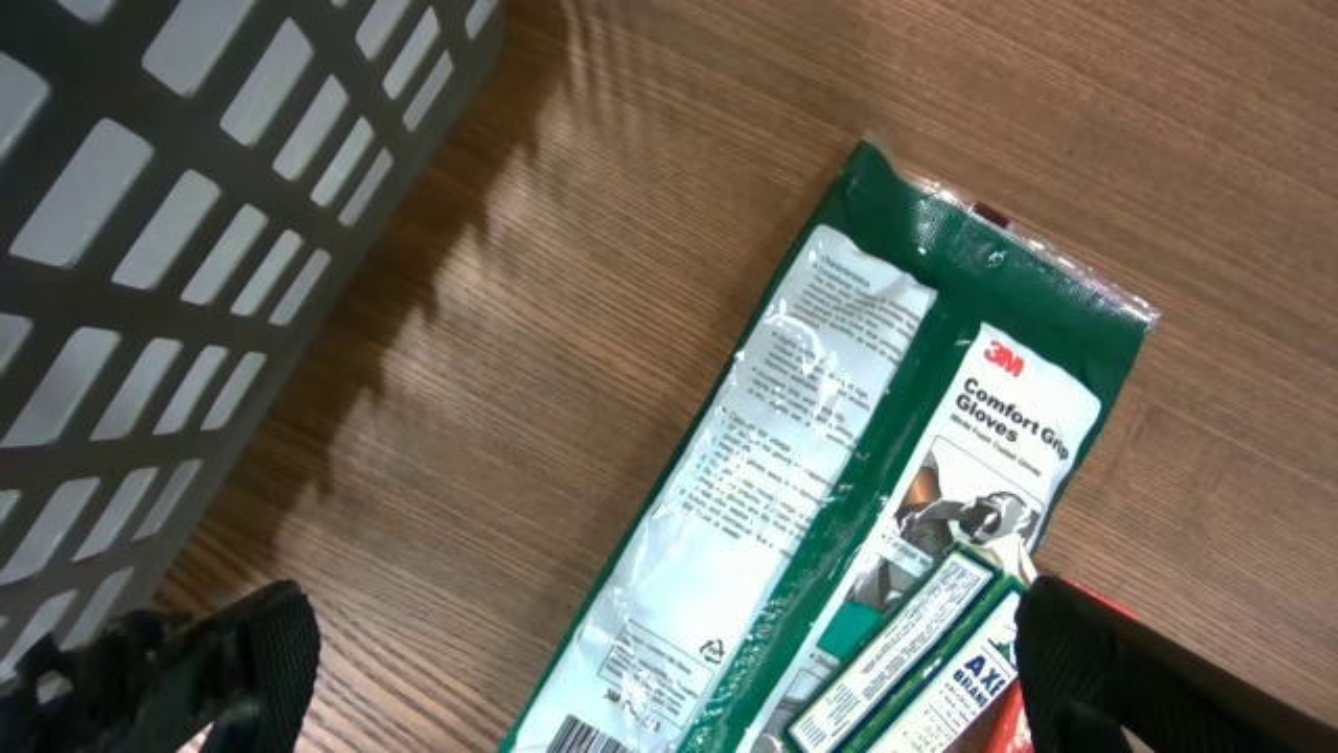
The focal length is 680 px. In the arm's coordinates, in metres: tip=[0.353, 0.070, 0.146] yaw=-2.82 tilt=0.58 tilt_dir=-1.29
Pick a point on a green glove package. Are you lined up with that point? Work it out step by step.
Green glove package: pixel (900, 425)
Going straight down, the gripper lands at: (656, 525)
Error right in the picture ≈ 0.085 m
Error up in the picture ≈ 0.035 m
Picture right, in the arm's axes = (cos(yaw), sin(yaw)) = (cos(-2.82), sin(-2.82)) = (-0.949, -0.316)
Picture up, in the arm's axes = (-sin(yaw), cos(yaw)) = (0.316, -0.949)
Move = error right * picture right + error up * picture up = 0.085 * (-0.949, -0.316) + 0.035 * (0.316, -0.949) = (-0.070, -0.060) m
Goal = tip + move = (0.353, 0.070) + (-0.070, -0.060) = (0.283, 0.010) m
Distance to move = sqrt((-0.070)^2 + (-0.060)^2) = 0.092 m
Lined up (within 0.02 m)? 0.092 >= 0.02, so no
